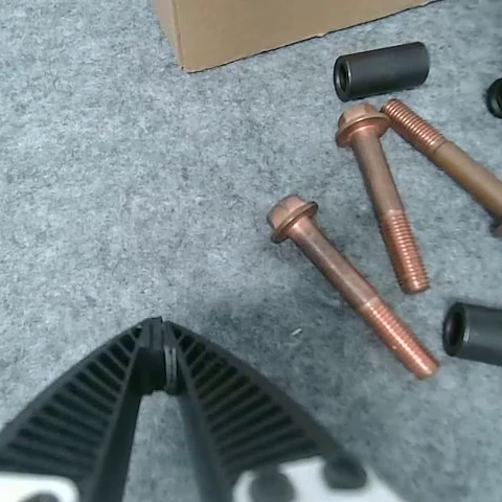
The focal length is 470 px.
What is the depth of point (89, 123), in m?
0.211
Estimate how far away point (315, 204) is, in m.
0.169
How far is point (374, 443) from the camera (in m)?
0.149
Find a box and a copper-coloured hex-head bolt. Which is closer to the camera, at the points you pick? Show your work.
Box: pixel (210, 33), depth ≈ 19.3 cm
Copper-coloured hex-head bolt: pixel (292, 214), depth ≈ 16.6 cm
Compare the depths: 16.6 < 19.3
Closer to the camera: copper-coloured hex-head bolt
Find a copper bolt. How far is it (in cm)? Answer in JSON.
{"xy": [501, 201], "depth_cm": 16.8}
